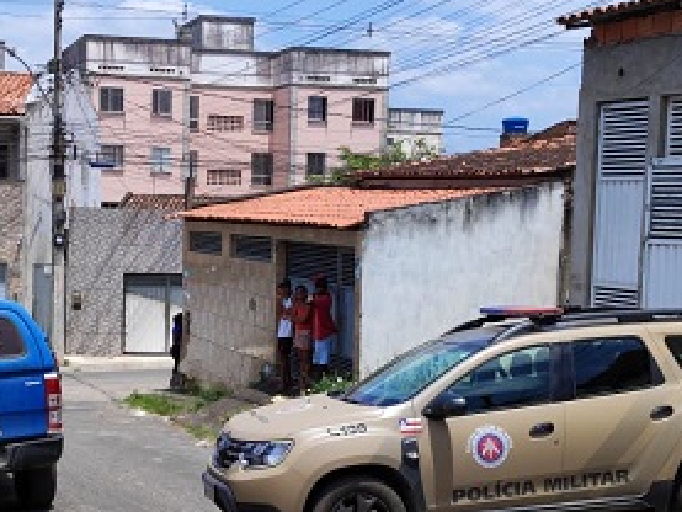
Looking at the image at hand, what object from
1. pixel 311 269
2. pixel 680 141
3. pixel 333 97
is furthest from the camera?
pixel 333 97

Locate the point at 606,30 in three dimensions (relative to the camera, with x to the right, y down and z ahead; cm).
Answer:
(291, -247, 1583)

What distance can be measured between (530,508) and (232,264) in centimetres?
1530

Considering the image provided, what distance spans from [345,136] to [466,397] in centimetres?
6001

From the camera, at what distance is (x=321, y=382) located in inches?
793

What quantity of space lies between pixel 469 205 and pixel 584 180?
12.4 feet

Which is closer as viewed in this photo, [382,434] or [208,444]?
[382,434]

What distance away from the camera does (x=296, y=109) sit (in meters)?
68.3

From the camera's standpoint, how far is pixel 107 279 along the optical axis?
3965 cm

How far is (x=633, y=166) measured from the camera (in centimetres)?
1542

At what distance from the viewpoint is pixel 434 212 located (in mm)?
19604

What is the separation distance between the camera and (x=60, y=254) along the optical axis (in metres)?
38.1

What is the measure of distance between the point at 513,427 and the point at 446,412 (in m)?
0.53

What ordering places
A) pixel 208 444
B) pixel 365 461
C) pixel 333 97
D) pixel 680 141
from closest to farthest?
pixel 365 461
pixel 680 141
pixel 208 444
pixel 333 97

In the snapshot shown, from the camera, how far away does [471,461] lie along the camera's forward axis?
32.5ft

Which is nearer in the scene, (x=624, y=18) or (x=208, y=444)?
(x=624, y=18)

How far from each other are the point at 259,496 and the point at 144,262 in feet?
101

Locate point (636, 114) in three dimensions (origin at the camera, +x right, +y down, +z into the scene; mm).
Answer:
(3169, -1514, 15444)

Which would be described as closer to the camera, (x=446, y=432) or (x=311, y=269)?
(x=446, y=432)

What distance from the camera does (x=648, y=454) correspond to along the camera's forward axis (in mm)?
10244

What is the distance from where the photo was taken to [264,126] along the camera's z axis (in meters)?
70.3

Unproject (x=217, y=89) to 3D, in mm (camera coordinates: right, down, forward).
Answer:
(-6112, -8208, 69877)

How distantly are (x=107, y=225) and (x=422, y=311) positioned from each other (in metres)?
21.4
